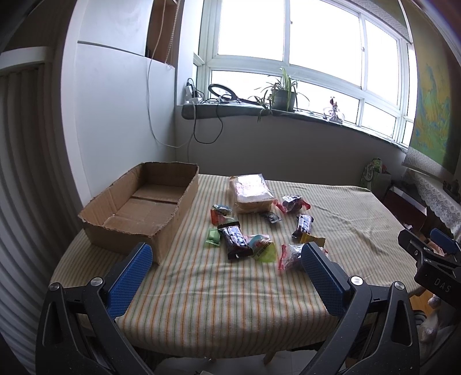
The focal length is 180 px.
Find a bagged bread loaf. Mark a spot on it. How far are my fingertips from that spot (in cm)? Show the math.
Where the fingertips would meet: at (226, 238), depth ≈ 13.1 cm
Bagged bread loaf: at (251, 193), depth ≈ 37.8 cm
Ahead = object depth - fingertip depth = 37.8 - 13.1 = 24.7 cm
Right of the fingertips ≈ 5.2 cm
Down from the fingertips ≈ -3.1 cm
Total distance = √(ahead² + right² + down²) = √(24.7² + 5.2² + (-3.1)²) = 25.4 cm
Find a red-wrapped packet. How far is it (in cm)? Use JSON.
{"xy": [291, 257], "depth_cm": 24.7}
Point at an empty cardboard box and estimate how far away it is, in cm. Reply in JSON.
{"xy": [138, 213], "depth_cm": 34.0}
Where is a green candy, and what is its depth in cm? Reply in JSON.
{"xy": [212, 238], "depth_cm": 29.4}
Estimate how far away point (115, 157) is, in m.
0.41
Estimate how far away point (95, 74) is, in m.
0.24
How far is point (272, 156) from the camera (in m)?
0.86
